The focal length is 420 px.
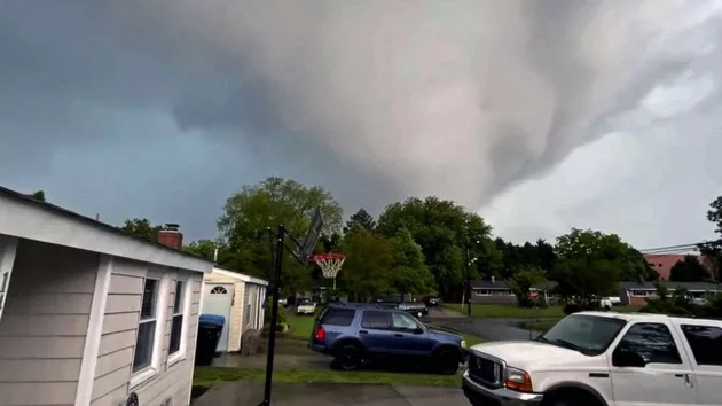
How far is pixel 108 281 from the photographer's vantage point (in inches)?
162

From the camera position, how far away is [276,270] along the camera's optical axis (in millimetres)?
6254

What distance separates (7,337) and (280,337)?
17.3m

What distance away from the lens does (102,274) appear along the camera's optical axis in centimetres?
403

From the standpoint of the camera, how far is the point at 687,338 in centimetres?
614

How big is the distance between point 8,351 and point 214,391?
17.4 ft

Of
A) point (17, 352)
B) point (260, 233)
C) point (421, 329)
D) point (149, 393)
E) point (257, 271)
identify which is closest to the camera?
point (17, 352)

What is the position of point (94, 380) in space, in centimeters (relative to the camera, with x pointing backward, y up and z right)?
(-386, -161, -242)

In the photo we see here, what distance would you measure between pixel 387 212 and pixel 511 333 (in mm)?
51709

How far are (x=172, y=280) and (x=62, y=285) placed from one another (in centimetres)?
245

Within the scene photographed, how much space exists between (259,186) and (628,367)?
6184cm

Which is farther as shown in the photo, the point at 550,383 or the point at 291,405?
the point at 291,405

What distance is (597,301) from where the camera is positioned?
47281 millimetres

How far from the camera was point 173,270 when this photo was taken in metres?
6.25

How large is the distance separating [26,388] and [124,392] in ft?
3.60

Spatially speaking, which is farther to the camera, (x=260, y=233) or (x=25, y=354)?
(x=260, y=233)

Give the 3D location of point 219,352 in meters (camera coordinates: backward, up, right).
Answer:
(-14.59, -5.14, -4.86)

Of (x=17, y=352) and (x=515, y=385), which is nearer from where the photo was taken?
(x=17, y=352)

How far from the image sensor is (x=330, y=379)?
10344mm

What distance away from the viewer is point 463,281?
7162 cm

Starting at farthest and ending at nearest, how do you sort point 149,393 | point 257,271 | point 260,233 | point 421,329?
point 260,233
point 257,271
point 421,329
point 149,393

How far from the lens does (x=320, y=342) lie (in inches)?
489

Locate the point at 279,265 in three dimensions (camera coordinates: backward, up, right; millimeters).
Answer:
(-6316, -929, -1219)
